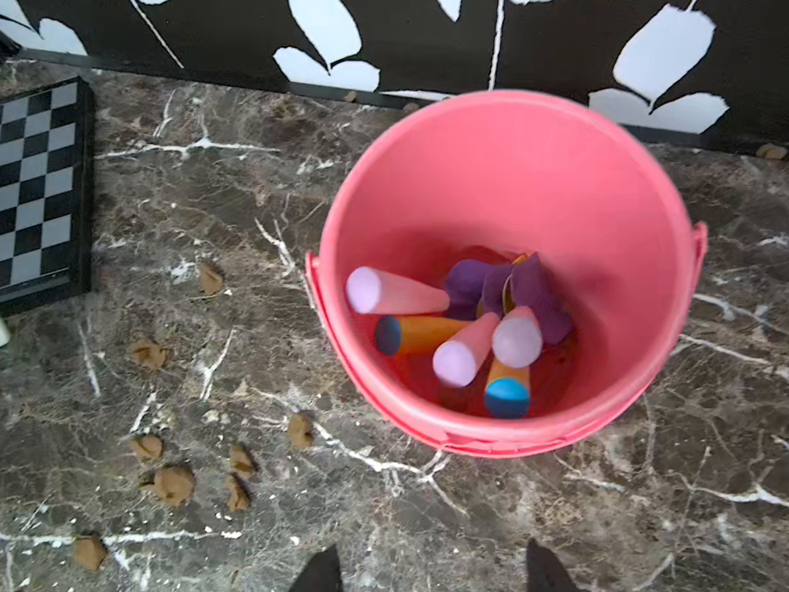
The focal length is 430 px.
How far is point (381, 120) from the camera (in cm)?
51.4
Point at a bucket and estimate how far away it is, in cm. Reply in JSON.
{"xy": [481, 143], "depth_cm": 29.7}
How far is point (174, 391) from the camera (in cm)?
42.7
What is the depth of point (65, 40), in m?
0.61
